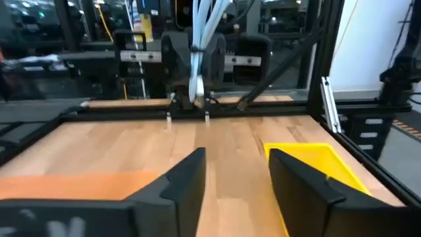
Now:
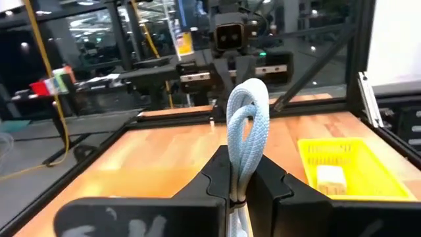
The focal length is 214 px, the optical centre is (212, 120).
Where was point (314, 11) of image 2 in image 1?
[273, 18]
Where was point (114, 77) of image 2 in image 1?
[55, 58]
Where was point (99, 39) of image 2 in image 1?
[42, 14]
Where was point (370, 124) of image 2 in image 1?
[329, 129]
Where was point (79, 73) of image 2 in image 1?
[12, 50]
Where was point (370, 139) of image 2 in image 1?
[331, 144]
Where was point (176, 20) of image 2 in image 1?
[134, 0]
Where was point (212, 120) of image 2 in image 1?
[168, 116]
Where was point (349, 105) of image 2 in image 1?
[310, 108]
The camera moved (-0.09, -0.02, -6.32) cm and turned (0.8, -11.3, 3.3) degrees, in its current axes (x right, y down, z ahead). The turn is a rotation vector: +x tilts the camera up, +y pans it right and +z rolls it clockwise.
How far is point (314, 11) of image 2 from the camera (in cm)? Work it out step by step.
Same point in image 1: (273, 18)
Lens distortion: small
Without the rotation = (273, 18) rotated by (-0.8, 11.3, -3.3) degrees = (315, 9)
Disparity in y = 9 − 11 = -2 px, too small to triangulate
Depth ≈ 294.9 cm
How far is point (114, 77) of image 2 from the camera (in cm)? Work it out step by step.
Same point in image 1: (55, 58)
Lens distortion: small
Without the rotation = (55, 58) rotated by (-0.8, 11.3, -3.3) degrees = (110, 75)
Disparity in x = 110 − 114 = -4 px, too small to triangulate
Depth ≈ 212.1 cm
